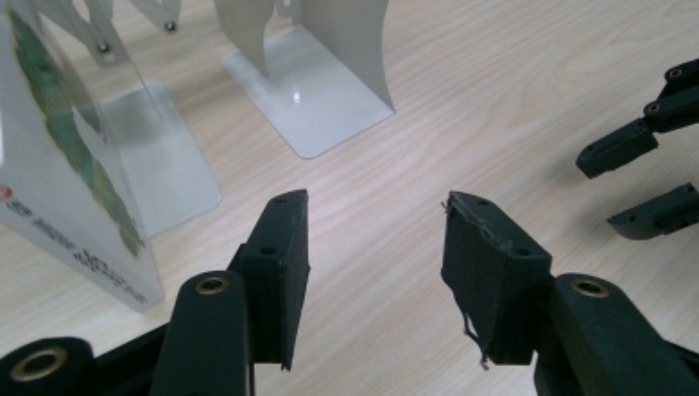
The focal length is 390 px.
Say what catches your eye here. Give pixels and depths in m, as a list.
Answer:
- green-printed cover (51, 181): 0.135 m
- white metal expanding bookend rack (325, 61): 0.334 m

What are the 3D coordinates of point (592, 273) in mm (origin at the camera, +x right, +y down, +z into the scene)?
(149, 46, 239)

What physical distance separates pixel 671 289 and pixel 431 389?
0.163 meters

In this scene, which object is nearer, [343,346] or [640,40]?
[343,346]

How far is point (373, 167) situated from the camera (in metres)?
0.276

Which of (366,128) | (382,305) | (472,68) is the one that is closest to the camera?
(382,305)

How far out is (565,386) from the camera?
2.61 inches

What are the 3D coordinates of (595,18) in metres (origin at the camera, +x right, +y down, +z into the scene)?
(0.240, -0.175, 0.382)

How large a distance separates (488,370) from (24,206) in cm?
21.6

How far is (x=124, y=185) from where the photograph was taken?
244 mm

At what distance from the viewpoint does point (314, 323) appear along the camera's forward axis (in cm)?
21.6

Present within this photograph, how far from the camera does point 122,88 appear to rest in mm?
309

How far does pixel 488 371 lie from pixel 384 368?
56 mm

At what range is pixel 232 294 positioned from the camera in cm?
6.7

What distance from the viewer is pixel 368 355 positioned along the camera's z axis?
20.8 centimetres

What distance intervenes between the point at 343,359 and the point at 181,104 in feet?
0.739

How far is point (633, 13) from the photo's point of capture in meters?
0.389

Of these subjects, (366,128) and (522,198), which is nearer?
(522,198)
